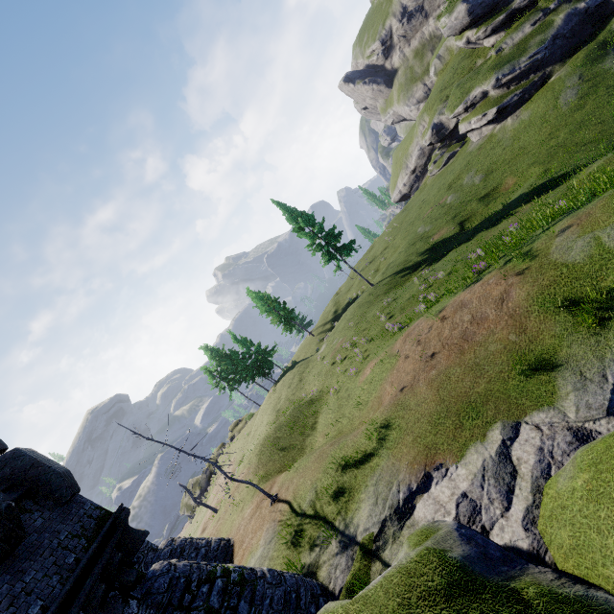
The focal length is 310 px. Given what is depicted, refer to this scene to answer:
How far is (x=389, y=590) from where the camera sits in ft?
21.7

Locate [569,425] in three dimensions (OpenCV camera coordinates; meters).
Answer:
(6.67, 3.01, 7.81)

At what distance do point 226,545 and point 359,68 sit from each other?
94.0 metres

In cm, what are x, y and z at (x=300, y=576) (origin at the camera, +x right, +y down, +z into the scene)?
(-19, 836, 954)

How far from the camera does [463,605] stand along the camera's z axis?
5.73 meters

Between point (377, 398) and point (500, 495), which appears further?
point (377, 398)

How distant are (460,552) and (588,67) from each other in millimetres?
40988

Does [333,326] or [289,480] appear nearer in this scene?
[289,480]

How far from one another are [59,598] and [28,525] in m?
1.88

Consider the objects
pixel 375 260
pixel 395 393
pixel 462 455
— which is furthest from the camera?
pixel 375 260

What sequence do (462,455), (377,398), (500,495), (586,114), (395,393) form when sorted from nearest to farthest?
(500,495), (462,455), (395,393), (377,398), (586,114)

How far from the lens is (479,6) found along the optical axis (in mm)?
34500

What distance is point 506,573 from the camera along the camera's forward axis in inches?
236

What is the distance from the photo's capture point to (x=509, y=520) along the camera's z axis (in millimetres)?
7297

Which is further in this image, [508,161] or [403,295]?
[508,161]

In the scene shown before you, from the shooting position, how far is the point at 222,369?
4988 centimetres

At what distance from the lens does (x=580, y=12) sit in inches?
1163

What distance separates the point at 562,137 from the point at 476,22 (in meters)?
20.8

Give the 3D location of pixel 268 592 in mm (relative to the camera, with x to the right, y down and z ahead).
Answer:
(-1073, 7881, 8477)

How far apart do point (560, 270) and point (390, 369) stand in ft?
27.6

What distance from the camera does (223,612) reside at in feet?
25.6

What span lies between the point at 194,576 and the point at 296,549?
4781mm

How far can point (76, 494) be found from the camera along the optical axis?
8305 millimetres
